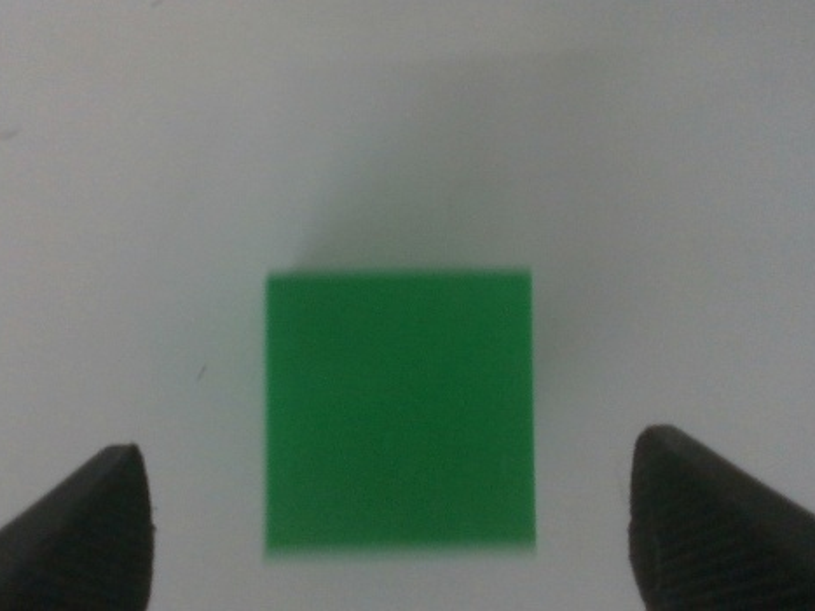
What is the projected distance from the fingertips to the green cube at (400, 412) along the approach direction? Around 1.3 inches.
